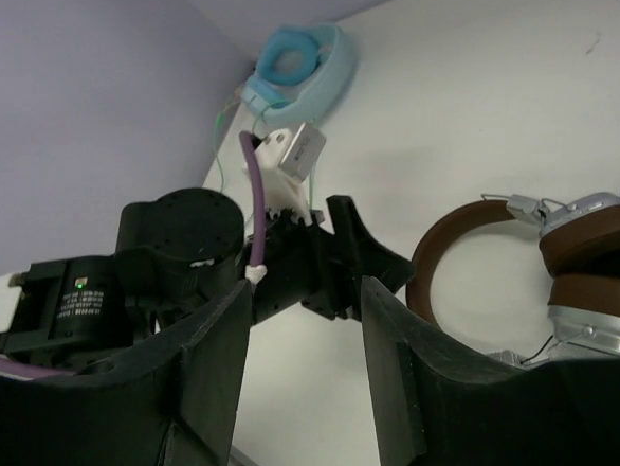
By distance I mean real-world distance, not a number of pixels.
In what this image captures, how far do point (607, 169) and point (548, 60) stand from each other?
0.494ft

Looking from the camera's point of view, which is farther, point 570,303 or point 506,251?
point 506,251

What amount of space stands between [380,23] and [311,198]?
312mm

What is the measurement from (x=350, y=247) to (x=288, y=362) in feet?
0.816

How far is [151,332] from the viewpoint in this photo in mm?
267

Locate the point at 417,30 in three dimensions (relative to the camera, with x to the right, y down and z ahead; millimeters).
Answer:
(153, -289, 589)

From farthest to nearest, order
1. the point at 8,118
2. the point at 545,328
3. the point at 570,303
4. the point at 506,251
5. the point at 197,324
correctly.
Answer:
the point at 8,118, the point at 506,251, the point at 545,328, the point at 570,303, the point at 197,324

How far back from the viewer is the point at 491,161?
42.5cm

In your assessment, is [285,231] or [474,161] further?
[474,161]

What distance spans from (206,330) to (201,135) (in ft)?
2.847

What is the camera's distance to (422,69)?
1.801 ft

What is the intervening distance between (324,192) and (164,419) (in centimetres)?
52.1

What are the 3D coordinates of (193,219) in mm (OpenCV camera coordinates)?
(-65, -7, 236)

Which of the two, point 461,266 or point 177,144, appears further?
point 177,144

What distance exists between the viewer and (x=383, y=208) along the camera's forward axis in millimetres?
497

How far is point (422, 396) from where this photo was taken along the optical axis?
0.062 meters

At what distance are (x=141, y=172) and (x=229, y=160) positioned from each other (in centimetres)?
17.7

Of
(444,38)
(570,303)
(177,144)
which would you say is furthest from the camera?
(177,144)

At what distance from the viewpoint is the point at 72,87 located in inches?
28.98

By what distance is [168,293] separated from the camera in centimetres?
24.5

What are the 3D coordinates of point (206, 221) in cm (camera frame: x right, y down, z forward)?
(-5.8, -0.6, 23.6)

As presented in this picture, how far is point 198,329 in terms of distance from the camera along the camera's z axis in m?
0.096

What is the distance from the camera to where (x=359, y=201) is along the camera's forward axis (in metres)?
0.528
